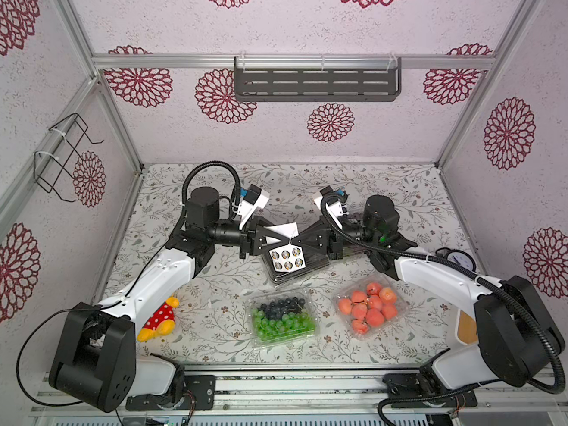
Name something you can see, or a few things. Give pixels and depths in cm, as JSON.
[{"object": "green grape blueberry clamshell box", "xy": [279, 318], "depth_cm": 82.4}]
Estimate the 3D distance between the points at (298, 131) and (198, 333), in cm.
74.0
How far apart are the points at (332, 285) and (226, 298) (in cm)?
30.8
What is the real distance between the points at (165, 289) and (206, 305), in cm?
38.7
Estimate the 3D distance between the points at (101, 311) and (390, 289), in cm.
69.1
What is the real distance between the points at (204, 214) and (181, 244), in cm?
7.2
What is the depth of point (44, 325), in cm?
41.0
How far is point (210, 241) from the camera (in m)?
0.654
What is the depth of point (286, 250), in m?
0.710
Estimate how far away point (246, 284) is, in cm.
93.3
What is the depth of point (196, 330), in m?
0.849
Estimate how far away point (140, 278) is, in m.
0.523
